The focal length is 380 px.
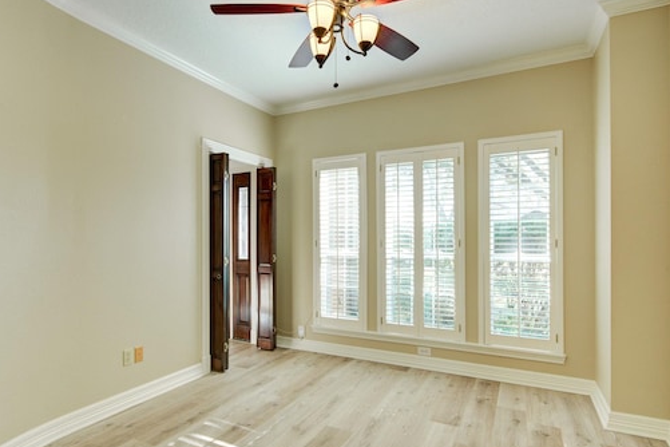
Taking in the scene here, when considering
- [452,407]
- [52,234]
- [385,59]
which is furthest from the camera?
[385,59]

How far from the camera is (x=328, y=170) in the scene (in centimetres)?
443

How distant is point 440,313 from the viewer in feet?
12.5

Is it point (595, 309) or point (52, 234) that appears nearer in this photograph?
point (52, 234)

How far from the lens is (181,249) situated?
3.41m

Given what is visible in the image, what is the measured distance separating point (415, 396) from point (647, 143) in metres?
2.45

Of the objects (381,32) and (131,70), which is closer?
(381,32)

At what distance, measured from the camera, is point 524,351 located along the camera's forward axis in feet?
11.3

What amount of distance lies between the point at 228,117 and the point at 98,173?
5.36 ft

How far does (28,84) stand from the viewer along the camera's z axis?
7.52ft

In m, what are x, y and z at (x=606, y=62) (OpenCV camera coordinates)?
(1.93, -1.15, 2.89)

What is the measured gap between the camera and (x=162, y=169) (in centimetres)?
325

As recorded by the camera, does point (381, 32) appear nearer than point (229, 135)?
Yes

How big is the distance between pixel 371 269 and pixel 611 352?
2.13 meters

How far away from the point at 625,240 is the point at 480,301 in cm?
128

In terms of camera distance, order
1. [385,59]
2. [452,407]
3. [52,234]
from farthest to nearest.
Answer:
[385,59], [452,407], [52,234]

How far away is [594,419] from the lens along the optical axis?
2.79 metres

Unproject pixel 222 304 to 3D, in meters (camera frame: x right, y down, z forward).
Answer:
(-1.10, 0.79, 3.65)

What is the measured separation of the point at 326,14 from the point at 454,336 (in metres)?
3.03

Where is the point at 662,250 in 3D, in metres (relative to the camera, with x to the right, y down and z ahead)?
(2.11, 0.18, 2.57)

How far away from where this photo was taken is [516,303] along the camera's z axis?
3.50 metres

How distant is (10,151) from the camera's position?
2168mm

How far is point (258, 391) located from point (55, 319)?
1.65 meters
